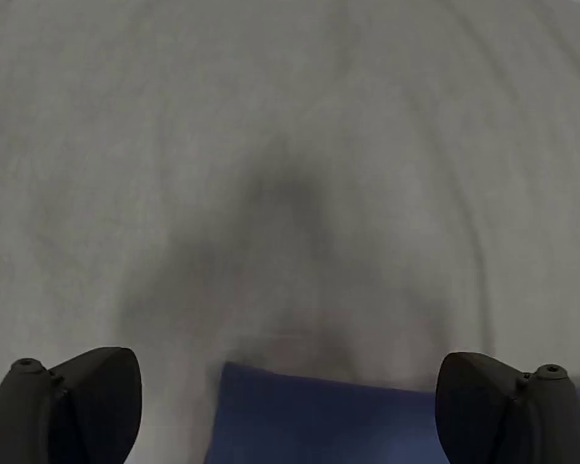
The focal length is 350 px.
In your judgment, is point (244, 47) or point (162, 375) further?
point (244, 47)

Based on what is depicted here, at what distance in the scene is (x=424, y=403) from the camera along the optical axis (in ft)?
0.427

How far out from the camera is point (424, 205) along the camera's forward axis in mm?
174

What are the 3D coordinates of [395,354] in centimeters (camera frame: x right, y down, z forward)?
(4.5, 5.3, 14.0)

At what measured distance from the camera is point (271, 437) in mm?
122

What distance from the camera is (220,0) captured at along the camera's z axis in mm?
258

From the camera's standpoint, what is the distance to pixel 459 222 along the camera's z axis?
0.171 m

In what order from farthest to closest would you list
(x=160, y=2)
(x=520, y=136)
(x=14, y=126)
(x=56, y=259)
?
(x=160, y=2) > (x=520, y=136) > (x=14, y=126) > (x=56, y=259)

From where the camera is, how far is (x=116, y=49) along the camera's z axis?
215mm

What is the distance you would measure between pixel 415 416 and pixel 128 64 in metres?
0.264

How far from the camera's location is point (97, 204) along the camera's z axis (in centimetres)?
15.9

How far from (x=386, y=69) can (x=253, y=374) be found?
0.699 feet

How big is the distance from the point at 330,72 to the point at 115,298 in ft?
0.617

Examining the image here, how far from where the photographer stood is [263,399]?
0.128 metres

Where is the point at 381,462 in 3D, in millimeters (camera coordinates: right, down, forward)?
(36, 94, 120)

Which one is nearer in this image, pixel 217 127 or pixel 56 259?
pixel 56 259

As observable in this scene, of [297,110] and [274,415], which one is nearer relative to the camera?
[274,415]

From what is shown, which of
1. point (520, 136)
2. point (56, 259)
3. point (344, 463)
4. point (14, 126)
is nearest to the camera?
point (344, 463)

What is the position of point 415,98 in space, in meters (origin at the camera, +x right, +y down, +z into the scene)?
(0.085, -0.088, 0.213)

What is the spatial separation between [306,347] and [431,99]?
180 mm

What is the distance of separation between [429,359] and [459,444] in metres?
0.059

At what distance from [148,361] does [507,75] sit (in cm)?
33.3

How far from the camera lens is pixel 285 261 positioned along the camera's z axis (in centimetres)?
15.5
